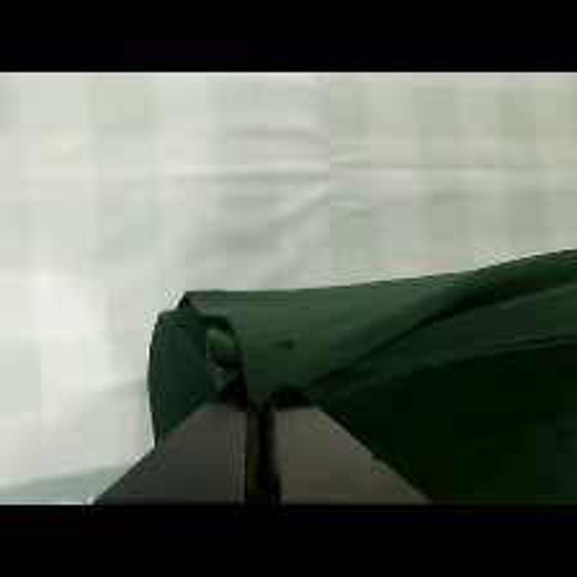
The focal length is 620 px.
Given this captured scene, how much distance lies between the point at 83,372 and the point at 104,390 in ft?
0.052

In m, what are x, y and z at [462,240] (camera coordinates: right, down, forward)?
(0.144, -0.043, 0.460)

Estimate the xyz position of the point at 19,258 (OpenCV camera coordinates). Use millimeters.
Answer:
(-143, -23, 354)

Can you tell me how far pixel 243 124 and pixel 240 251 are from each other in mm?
84

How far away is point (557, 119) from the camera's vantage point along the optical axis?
497mm

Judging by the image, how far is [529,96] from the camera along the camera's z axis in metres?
0.489

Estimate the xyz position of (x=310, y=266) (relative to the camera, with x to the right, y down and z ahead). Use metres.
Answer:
(0.028, -0.021, 0.415)

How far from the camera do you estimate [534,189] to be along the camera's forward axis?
1.594 feet

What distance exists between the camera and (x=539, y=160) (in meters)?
0.489

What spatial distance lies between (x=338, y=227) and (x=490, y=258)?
129 millimetres

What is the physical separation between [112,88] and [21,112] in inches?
2.15

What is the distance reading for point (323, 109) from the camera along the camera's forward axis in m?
0.427

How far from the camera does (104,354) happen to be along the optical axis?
36.5cm

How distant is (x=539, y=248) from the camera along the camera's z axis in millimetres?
485

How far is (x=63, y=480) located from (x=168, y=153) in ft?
0.674

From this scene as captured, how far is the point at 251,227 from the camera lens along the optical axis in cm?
40.3

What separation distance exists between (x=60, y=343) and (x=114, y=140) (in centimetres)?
12.7

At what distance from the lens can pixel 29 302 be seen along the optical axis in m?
0.354
